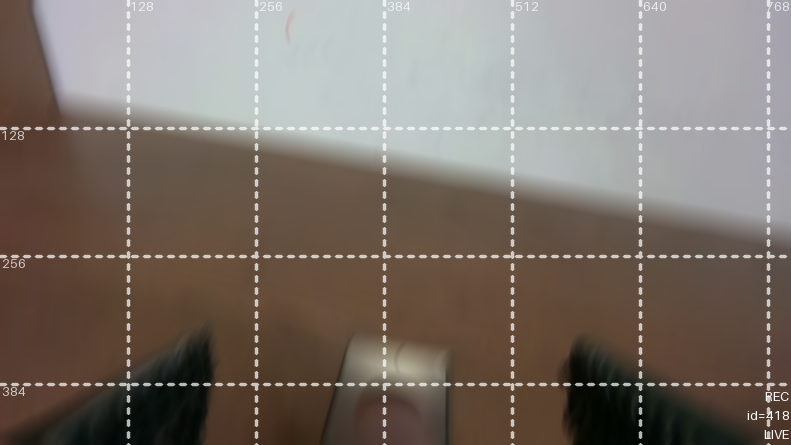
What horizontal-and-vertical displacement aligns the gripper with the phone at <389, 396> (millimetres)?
6 millimetres to the left and 158 millimetres down
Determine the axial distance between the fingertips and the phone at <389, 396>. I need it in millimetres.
~126 millimetres
